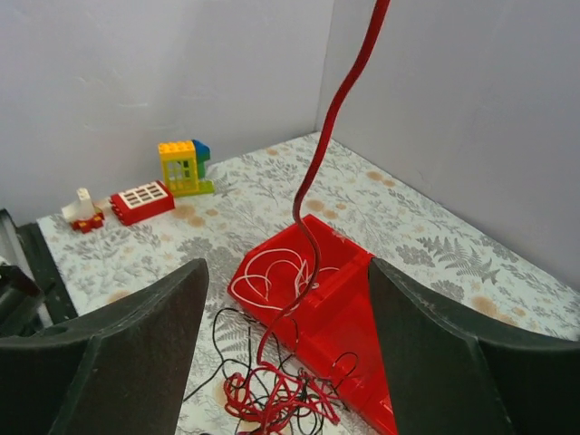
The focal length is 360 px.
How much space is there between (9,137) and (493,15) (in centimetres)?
83.0

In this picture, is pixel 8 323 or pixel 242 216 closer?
pixel 8 323

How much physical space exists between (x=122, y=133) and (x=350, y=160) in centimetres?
52.3

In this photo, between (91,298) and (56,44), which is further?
(56,44)

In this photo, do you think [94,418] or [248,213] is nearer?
[94,418]

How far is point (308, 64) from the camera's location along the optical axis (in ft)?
2.888

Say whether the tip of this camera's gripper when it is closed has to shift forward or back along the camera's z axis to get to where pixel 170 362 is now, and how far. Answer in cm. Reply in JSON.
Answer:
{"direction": "back", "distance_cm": 4.6}

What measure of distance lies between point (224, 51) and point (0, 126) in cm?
42.5

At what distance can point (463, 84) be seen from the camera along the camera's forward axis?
2.172ft

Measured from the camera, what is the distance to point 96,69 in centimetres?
61.9

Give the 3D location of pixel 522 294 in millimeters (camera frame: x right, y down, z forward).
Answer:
(404, 128, 614)

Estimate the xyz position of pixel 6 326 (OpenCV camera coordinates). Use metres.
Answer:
(-0.291, 0.108, 0.361)

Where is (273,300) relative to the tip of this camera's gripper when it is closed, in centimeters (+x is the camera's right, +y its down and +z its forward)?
(-2.5, 10.1, 39.6)

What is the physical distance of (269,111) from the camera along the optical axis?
2.961ft

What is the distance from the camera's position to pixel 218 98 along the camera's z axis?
802 mm

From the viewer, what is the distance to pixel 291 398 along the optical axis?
43.0cm

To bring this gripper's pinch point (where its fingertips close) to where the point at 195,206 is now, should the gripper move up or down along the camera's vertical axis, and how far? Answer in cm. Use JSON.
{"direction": "up", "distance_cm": 4.9}

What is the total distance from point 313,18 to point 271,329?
27.50 inches

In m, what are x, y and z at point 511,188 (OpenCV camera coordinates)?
(0.415, -0.061, 0.662)

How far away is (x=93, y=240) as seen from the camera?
1.995 feet

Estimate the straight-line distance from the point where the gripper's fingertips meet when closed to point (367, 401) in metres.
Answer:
0.332

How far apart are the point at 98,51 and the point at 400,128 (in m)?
0.615

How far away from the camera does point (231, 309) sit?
531 millimetres

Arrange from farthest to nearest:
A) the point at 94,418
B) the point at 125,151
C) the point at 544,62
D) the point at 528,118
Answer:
the point at 125,151 > the point at 528,118 > the point at 544,62 > the point at 94,418

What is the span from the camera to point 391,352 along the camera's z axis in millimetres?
114

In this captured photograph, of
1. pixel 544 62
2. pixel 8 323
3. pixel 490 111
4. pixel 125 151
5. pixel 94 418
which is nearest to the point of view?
pixel 94 418

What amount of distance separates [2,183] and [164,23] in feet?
1.321
